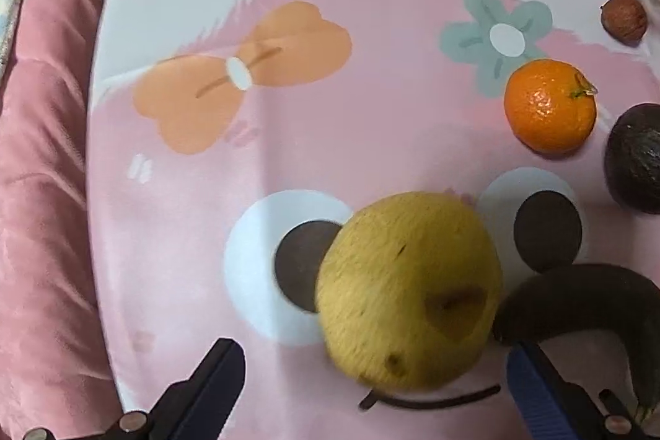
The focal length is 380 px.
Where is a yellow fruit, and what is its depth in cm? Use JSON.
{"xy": [409, 289], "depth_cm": 11.0}
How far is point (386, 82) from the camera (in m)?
0.166
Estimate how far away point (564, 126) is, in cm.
14.3
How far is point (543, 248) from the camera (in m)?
0.173
